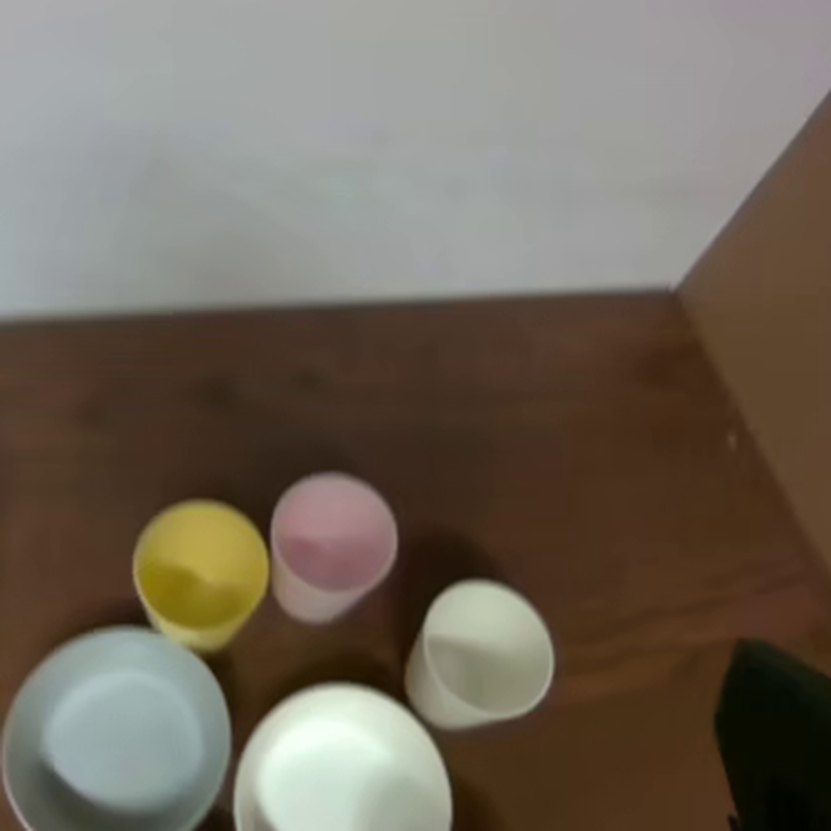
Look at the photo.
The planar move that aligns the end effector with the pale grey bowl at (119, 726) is 0.12 m to the left and 0.30 m down.
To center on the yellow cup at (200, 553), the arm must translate left.
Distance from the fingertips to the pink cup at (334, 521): 0.41 m.
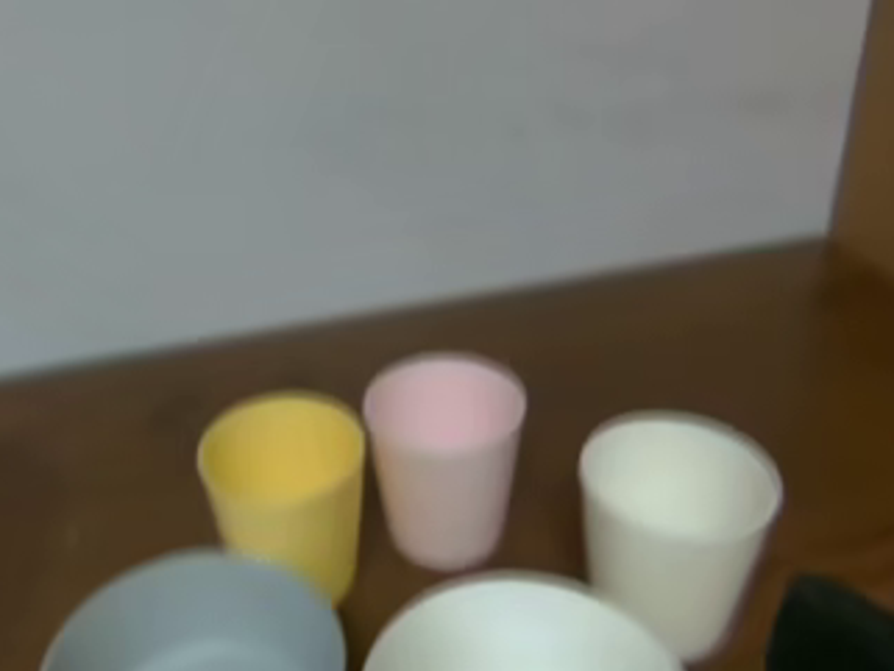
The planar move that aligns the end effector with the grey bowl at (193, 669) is 0.06 m to the left and 0.24 m down.
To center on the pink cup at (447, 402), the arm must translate right.
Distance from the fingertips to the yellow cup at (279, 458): 0.35 m.
